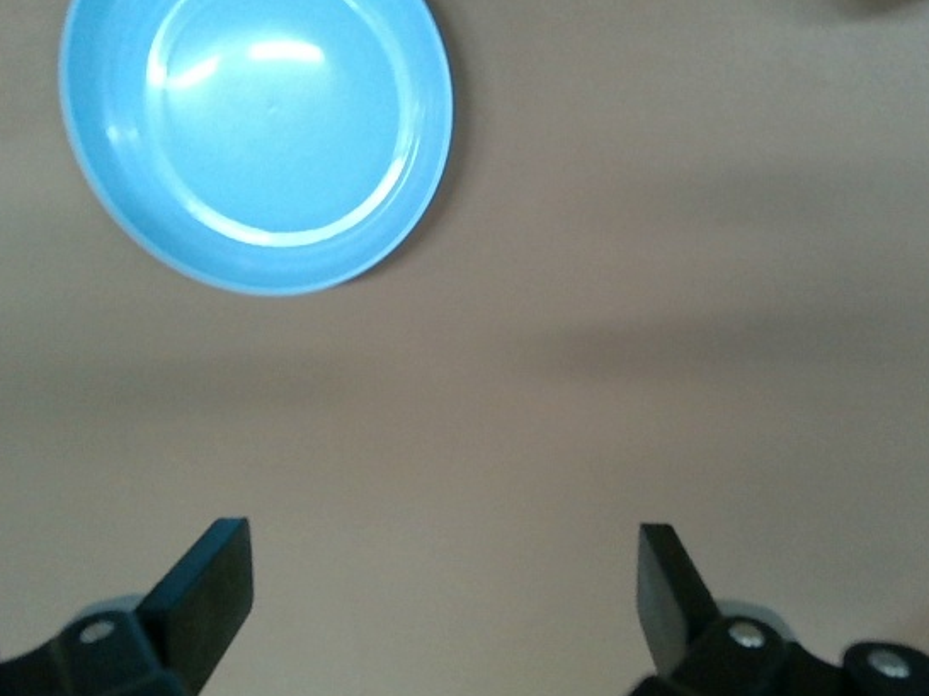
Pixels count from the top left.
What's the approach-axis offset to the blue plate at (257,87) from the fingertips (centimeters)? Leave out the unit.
20.5

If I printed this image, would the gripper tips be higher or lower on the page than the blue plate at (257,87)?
lower

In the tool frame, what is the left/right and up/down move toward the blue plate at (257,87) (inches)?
left by 4.5; up by 5.9

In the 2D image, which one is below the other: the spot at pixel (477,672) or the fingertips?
the spot at pixel (477,672)

